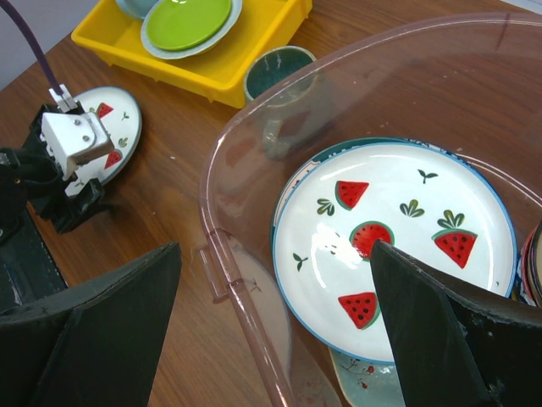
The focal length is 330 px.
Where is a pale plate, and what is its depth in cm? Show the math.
Pixel: (318, 266)
Edge pixels: (288, 303), (487, 184)
Size in pixels = √((487 - 288)² + (303 - 184)²) = 232 px
True size ≈ 20.4 cm
Distance = focal length · true size / size in pixels = 330 · 20.4 / 232 = 29.0 cm
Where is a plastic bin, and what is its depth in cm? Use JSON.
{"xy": [450, 82], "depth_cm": 30.3}
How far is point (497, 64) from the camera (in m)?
0.28
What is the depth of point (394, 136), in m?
0.36
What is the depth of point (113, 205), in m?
0.49
